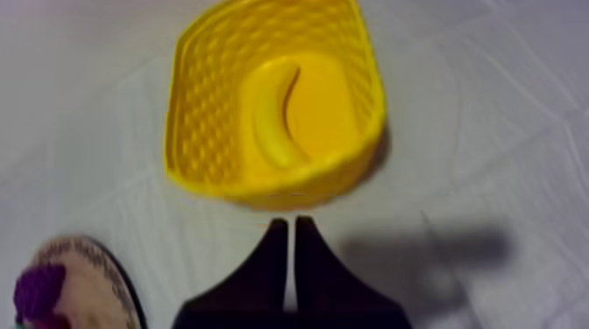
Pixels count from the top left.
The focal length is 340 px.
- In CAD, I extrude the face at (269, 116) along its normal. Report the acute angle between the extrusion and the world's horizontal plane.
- 84°.
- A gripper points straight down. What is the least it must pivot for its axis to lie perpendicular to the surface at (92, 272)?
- 10°.
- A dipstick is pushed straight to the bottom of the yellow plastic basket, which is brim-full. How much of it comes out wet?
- 10.7 cm.
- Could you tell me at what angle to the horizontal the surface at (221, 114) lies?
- 72°.
